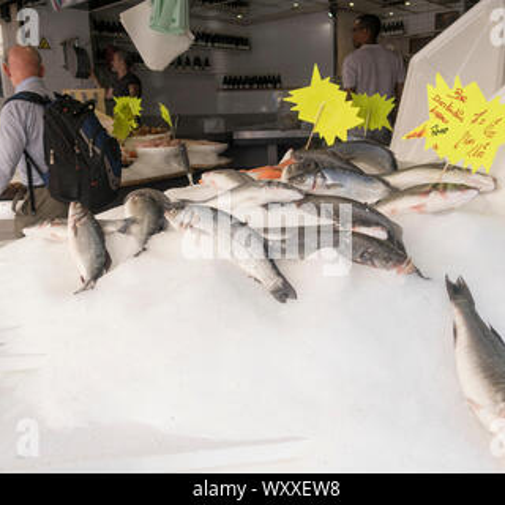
[request] How far does the large fish on ice located at (499, 387) sit from the person in background located at (19, 144)?
[reply] I'd say 2.07 meters.
[request] Could you check if the black backpack is closer to the camera than 3.4 meters?
[reply] yes
[request] Guess how far the person in background located at (19, 144) is from the lens.
[reply] 2.62 meters from the camera.
[request] Depth to the large fish on ice located at (499, 387), please.
[reply] Somewhere near 1.28 meters.
[request] Estimate depth: pixel (149, 420).
[reply] Approximately 1.32 meters.
[request] If I'm looking through this camera, how far away is pixel (344, 284)?
[reply] The depth is 1.47 meters.
[request] Which has the lower depth value, pixel (93, 314) or pixel (464, 67)?
[reply] The closer one is pixel (93, 314).
